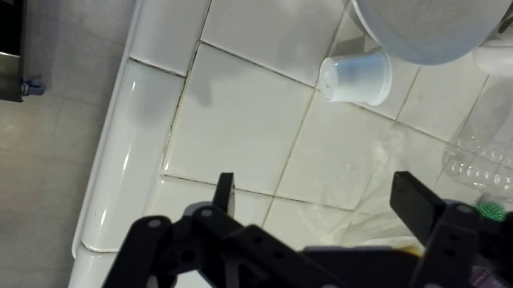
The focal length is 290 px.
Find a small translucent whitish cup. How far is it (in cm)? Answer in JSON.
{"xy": [356, 78], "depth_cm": 23.7}
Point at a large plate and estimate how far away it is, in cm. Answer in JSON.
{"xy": [433, 32], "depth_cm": 26.6}
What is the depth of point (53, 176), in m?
1.067
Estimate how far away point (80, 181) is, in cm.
110.5
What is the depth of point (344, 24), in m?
0.258
